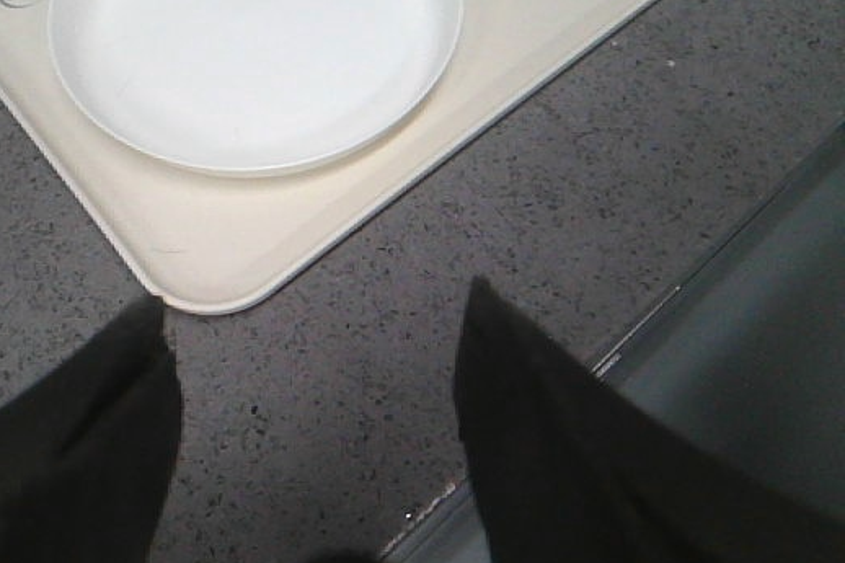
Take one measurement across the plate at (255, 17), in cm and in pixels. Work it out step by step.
Real size: about 18.2 cm
Edge pixels: (49, 18), (460, 18)
Size in pixels = 460 - 49 = 411 px
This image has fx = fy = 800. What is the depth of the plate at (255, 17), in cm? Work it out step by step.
Depth = focal length * real size / size in pixels = 800 * 18.2 / 411 = 35.4 cm
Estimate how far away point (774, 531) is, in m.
0.07
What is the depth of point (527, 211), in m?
0.32
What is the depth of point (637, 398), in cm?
27.5
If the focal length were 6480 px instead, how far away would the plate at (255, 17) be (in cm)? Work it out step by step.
Depth = focal length * real size / size in pixels = 6480 * 18.2 / 411 = 286.9 cm
